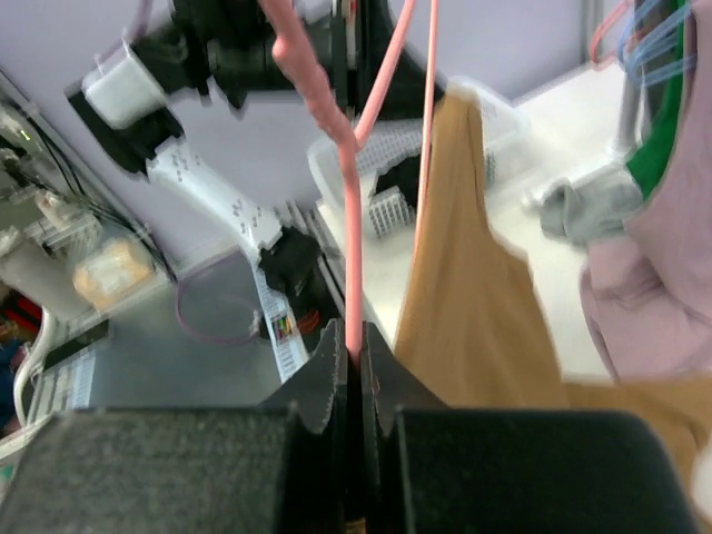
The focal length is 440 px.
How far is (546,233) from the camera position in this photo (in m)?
0.661

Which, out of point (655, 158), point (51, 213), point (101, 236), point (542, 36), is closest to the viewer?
point (655, 158)

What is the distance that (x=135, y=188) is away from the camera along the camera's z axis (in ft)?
2.628

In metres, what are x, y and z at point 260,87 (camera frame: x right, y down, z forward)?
(-0.081, -0.150, 0.352)

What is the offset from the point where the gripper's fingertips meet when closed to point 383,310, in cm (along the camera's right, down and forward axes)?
(3.6, 4.0, 51.7)

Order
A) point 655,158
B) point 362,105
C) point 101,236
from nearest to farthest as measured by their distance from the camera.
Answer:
point 362,105 < point 655,158 < point 101,236

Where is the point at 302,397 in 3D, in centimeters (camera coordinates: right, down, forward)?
(-1.1, 2.4, 8.2)

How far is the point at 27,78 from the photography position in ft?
2.075

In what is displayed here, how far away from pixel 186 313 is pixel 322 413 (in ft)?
2.681

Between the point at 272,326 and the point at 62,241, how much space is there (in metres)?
0.854

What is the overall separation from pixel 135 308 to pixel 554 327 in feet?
2.562

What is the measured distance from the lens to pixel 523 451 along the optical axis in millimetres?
32

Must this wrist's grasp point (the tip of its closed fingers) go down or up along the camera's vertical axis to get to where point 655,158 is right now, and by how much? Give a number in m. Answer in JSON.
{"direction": "up", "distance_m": 0.137}

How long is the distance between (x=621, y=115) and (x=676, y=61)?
0.346 m

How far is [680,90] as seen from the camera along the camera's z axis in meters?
0.370

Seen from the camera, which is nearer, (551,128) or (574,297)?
(574,297)

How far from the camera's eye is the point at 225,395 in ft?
2.155

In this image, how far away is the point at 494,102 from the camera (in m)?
0.772

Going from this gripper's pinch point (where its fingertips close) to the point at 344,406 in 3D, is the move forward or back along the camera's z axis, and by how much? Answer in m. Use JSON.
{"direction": "back", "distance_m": 0.072}

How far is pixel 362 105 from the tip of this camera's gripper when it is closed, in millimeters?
237

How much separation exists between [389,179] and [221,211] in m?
0.366

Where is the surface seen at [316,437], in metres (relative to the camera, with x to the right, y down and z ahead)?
(-0.004, 0.016, 0.043)

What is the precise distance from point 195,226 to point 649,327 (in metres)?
0.797

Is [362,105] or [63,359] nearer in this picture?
[362,105]

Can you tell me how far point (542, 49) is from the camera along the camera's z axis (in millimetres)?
926

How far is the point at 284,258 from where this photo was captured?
0.603 m

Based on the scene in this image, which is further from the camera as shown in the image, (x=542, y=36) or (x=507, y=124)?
(x=542, y=36)
